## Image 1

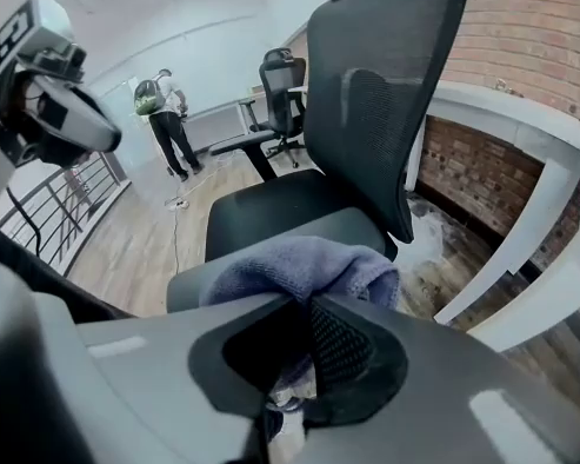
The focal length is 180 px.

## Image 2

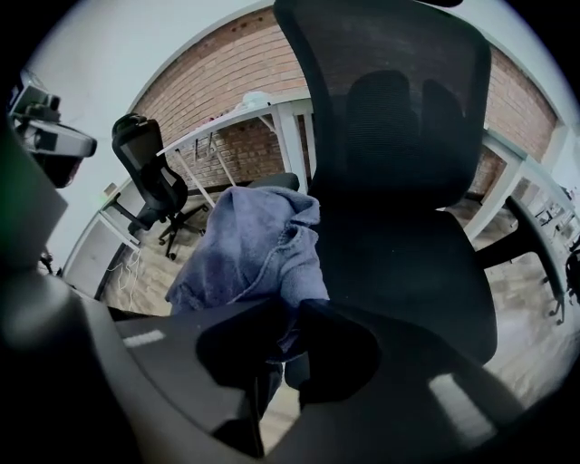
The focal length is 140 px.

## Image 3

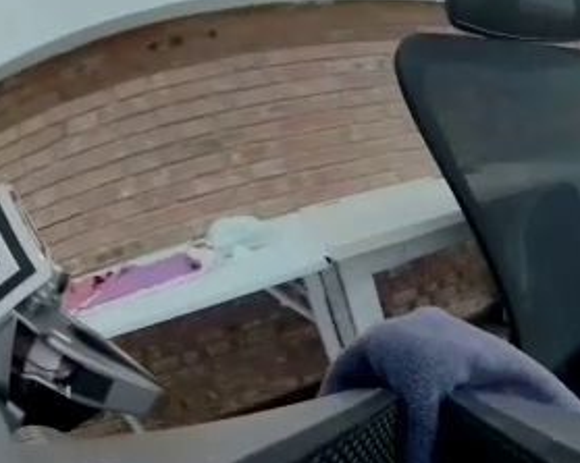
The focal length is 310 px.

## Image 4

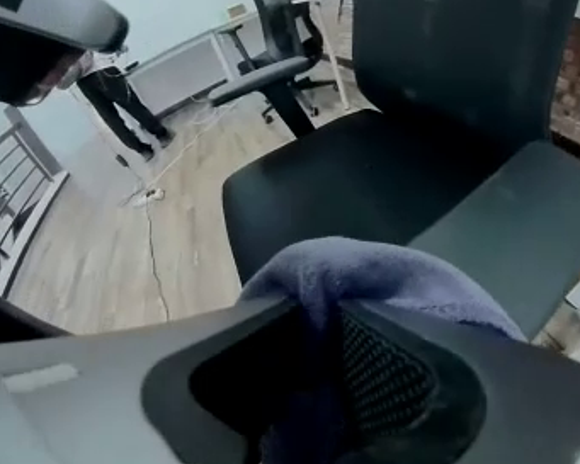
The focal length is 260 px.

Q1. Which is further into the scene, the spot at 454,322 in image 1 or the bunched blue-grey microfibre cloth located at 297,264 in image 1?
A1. It would be the spot at 454,322 in image 1.

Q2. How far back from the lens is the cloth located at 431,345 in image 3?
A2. 9.4 centimetres from the camera.

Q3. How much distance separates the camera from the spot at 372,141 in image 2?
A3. 23.5 centimetres.

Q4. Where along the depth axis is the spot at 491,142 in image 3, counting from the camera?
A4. About 32.1 centimetres from the camera.

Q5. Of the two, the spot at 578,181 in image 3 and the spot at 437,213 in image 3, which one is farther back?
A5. The farther one is the spot at 437,213 in image 3.

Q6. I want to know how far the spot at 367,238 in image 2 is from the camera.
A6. Roughly 28.2 centimetres from the viewpoint.

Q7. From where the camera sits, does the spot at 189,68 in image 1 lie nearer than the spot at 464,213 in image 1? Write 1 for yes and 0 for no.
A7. 0

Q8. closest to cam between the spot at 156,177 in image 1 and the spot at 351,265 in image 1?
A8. Pretty sure it's the spot at 351,265 in image 1.

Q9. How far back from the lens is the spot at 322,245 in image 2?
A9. The depth is 29.4 centimetres.

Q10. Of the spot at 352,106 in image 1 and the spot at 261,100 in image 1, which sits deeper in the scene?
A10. The farther one is the spot at 261,100 in image 1.

